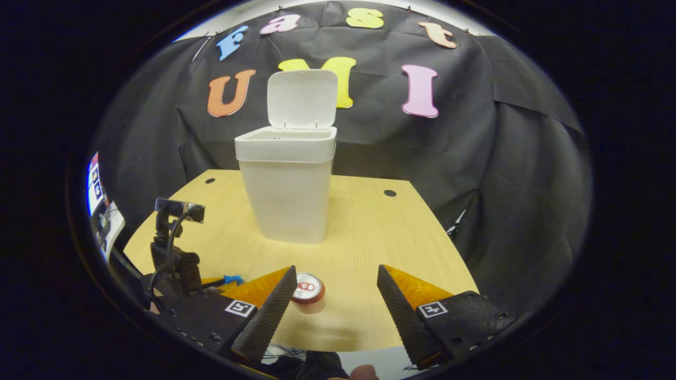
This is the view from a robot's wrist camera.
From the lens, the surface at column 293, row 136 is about 0.43 meters away.
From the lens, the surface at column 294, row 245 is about 0.41 meters away.
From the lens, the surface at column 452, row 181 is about 0.71 meters away.
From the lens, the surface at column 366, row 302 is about 0.28 meters away.
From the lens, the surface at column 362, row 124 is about 0.65 meters away.
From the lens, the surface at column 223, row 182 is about 0.65 meters away.
